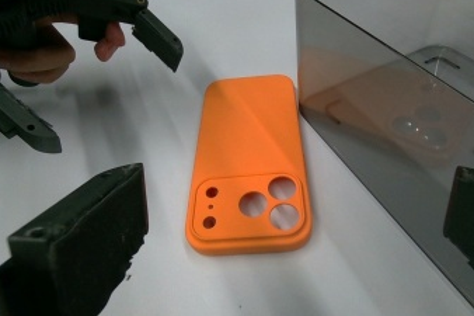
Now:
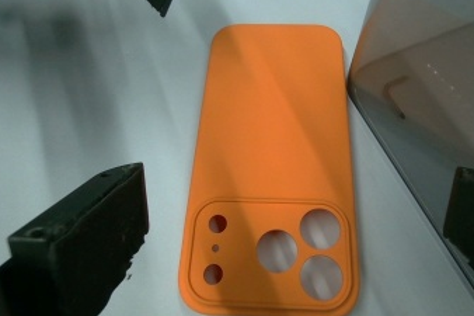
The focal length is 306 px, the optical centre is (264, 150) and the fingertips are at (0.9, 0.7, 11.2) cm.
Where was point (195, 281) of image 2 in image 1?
[197, 227]
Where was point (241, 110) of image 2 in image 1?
[226, 127]
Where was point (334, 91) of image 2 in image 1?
[289, 110]
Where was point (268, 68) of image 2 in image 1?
[243, 101]
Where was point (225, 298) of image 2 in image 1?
[218, 236]
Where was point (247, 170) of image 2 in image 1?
[231, 160]
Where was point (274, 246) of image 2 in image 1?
[251, 204]
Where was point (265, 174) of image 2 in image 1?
[243, 161]
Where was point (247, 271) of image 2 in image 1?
[233, 218]
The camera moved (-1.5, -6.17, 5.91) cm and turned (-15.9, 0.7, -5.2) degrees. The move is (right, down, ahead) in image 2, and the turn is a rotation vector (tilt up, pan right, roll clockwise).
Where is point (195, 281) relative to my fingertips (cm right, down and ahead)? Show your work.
Same point in image 1: (197, 227)
Lens distortion: small
Corrected for the turn = (197, 227) rotated by (15.9, -0.7, 5.2) degrees = (192, 134)
Shift in y = 134 - 281 = -147 px
Pixels from centre = 134 - 150 = -16 px
Depth = (focal length * move down - pixels from centre * move ahead) / shift = (306 * (-6.17) - (-16) * 5.91) / (-147) = (-1888.02 - (-94.56)) / (-147) = -1793.46 / (-147) = 12.2 cm
Right of the camera = (x - centre x) * depth / focal length = (195 - 264) * 12.2 / 306 = -2.8 cm
Down from the camera = (y - centre y) * depth / focal length = (281 - 150) * 12.2 / 306 = 5.2 cm
Offset = (right, down, depth) - fingertips = (-2.8, 5.2, 12.2) - (0.9, 0.7, 11.2) = (-3.7, 4.5, 1.0) cm
Between the fingers? no
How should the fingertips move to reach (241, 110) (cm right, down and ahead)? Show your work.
Same point in image 1: (226, 127)
Lens distortion: small
Corrected for the turn = (226, 127) rotated by (15.9, -0.7, 5.2) degrees = (226, 34)
Shift in y = 34 - 110 = -76 px
Pixels from centre = 34 - 150 = -116 px
Depth = (focal length * move down - pixels from centre * move ahead) / shift = (306 * (-6.17) - (-116) * 5.91) / (-76) = (-1888.02 - (-685.56)) / (-76) = -1202.46 / (-76) = 15.8 cm
Right of the camera = (x - centre x) * depth / focal length = (241 - 264) * 15.8 / 306 = -1.2 cm
Down from the camera = (y - centre y) * depth / focal length = (110 - 150) * 15.8 / 306 = -2.1 cm
Offset = (right, down, depth) - fingertips = (-1.2, -2.1, 15.8) - (0.9, 0.7, 11.2) = (-2.1, -2.8, 4.6) cm
Between the fingers? no
